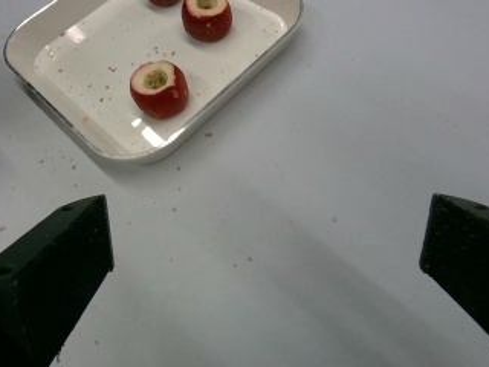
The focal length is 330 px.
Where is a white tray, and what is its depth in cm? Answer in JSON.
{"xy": [78, 48], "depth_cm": 22.3}
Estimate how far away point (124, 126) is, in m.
0.189
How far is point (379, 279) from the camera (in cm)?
14.0
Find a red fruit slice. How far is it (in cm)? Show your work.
Location: (158, 81)
Endpoints: (150, 63), (168, 117)
Apparent size = sqrt((168 - 150)^2 + (117 - 63)^2) = 57 px
Actual size ≈ 3.1 cm
Distance from the camera = focal length * actual size / apparent size = 330 * 3.1 / 57 = 17.9 cm
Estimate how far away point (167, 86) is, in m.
0.172
